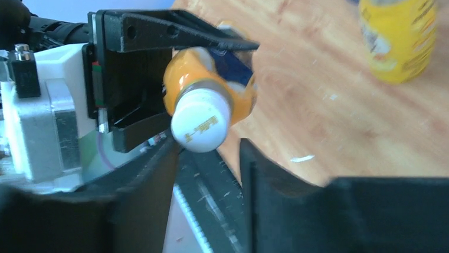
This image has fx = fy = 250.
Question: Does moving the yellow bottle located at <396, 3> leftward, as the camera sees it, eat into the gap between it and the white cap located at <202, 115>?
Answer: Yes.

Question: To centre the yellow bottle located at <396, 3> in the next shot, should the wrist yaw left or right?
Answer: Right.

